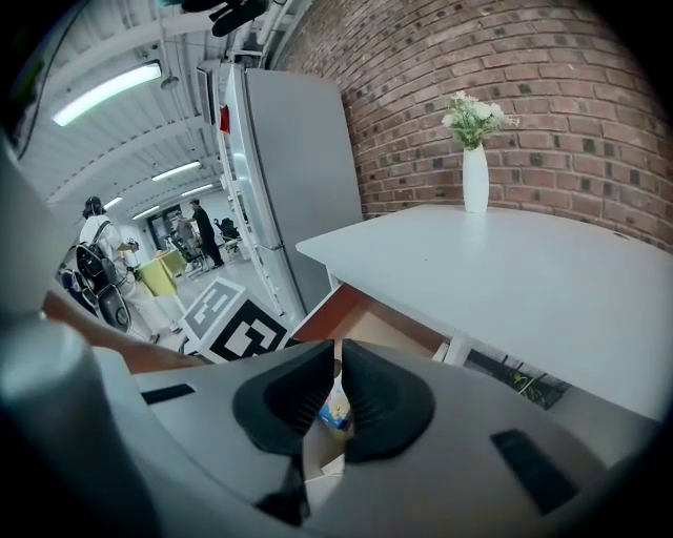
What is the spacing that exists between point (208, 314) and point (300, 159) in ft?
2.326

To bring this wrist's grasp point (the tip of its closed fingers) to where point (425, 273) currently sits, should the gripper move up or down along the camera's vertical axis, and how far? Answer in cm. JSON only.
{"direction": "up", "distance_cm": 4.5}

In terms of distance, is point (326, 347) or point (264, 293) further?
point (264, 293)

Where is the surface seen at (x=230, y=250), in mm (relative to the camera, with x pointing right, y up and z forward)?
(-2818, 408, 3736)

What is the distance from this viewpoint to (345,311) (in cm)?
46.0

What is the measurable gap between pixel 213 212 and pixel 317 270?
5.003 meters

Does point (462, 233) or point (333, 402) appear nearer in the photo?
point (462, 233)

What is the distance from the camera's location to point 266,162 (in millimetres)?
535

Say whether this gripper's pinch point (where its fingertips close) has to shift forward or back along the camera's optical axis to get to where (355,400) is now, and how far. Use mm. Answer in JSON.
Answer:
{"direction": "back", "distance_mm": 23}

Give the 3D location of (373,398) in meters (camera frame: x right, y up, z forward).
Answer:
(0.019, -0.070, 0.069)

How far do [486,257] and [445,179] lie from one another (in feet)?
1.803

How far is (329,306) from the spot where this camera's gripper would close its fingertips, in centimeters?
32.2

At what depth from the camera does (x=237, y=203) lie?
3.054 feet

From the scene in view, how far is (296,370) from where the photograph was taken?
0.068m

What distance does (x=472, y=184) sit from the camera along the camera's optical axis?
33.9 cm

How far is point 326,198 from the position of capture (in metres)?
0.737

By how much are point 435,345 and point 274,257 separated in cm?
63.8

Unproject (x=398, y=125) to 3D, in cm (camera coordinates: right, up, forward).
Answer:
(27.0, 63.2, 55.4)

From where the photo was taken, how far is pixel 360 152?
2.596 feet

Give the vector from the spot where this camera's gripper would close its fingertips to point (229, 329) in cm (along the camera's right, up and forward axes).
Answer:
(-8.4, 0.0, 0.7)

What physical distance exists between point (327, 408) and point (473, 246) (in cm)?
42.0

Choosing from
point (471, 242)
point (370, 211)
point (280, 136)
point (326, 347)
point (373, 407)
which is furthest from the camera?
point (370, 211)

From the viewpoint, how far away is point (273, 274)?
0.860 metres

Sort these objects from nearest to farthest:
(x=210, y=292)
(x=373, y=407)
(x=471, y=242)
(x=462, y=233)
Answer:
1. (x=373, y=407)
2. (x=210, y=292)
3. (x=471, y=242)
4. (x=462, y=233)

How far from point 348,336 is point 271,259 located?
0.513m

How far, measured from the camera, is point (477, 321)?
0.293ft

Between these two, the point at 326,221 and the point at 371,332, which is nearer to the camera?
the point at 371,332
